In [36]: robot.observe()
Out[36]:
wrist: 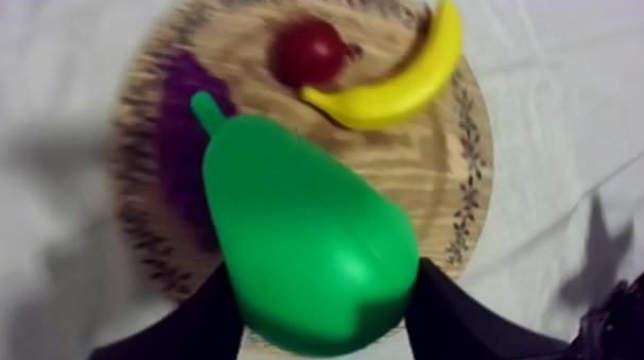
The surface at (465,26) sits thirty-seven centimetres from the camera.
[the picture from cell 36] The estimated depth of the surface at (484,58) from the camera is thirty-eight centimetres.
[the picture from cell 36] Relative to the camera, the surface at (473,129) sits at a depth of thirty-six centimetres.
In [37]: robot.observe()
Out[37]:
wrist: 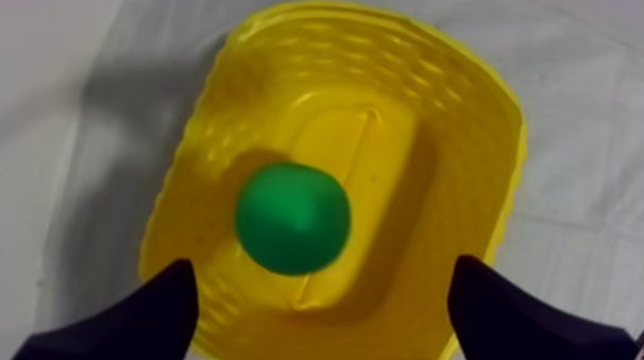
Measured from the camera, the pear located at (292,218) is twenty-seven centimetres away.
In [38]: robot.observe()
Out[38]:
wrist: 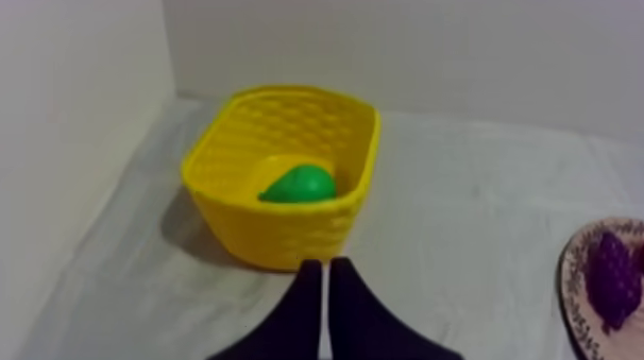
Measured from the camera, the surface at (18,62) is thirty-three centimetres away.
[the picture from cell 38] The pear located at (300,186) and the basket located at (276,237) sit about eight centimetres from each other.
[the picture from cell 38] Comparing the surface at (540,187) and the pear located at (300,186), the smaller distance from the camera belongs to the pear located at (300,186).
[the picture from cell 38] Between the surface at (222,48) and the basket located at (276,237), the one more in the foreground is the basket located at (276,237).
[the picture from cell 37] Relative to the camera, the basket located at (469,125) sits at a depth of twenty-eight centimetres.
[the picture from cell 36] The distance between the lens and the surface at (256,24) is thirty-one centimetres.
